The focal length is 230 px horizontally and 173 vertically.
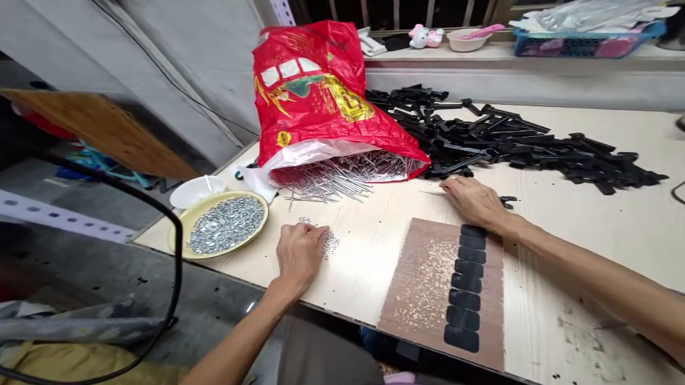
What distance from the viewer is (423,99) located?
0.700 metres

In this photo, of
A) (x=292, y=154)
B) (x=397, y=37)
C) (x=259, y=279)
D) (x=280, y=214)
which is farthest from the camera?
(x=397, y=37)

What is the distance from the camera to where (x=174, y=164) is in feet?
4.205

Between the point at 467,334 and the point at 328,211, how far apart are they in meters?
0.326

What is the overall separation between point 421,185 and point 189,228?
1.580 feet

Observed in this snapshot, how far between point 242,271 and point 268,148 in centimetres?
32.0

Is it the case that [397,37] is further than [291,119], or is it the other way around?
[397,37]

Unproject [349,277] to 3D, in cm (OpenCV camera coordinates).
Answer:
(1.2, 17.9, 38.1)

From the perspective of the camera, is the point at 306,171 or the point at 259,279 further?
the point at 306,171

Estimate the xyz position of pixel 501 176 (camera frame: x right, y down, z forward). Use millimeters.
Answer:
(346, -48, 471)

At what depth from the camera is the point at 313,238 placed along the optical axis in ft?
1.231

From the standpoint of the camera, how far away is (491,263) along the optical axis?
341mm

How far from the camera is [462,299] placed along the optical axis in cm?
31.8

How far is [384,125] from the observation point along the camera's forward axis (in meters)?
0.489

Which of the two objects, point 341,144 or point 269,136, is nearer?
point 341,144

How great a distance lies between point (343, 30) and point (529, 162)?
0.675m

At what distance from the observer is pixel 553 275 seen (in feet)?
1.094

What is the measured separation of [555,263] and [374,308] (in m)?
0.256

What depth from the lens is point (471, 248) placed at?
0.362m

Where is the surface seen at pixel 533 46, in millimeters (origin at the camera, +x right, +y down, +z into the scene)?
(453, -461, 486)

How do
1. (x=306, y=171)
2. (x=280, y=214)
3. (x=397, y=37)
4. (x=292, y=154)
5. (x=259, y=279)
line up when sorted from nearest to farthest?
1. (x=259, y=279)
2. (x=292, y=154)
3. (x=280, y=214)
4. (x=306, y=171)
5. (x=397, y=37)

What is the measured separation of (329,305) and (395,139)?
0.393m

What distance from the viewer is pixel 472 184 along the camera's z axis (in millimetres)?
374
